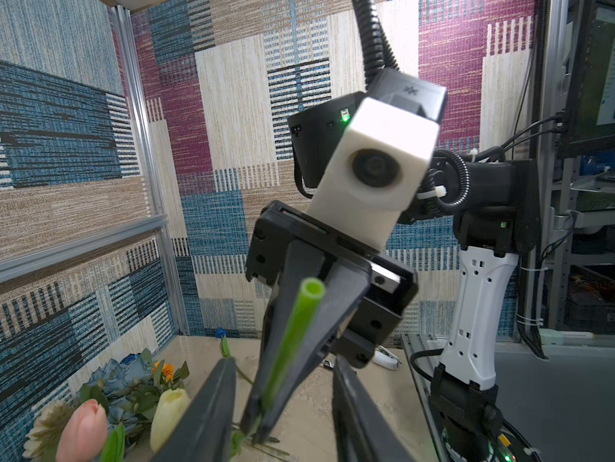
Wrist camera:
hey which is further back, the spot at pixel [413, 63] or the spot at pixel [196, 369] the spot at pixel [196, 369]
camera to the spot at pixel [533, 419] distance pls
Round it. 0.53 metres
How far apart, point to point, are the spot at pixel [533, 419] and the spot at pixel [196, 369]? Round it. 0.74 metres
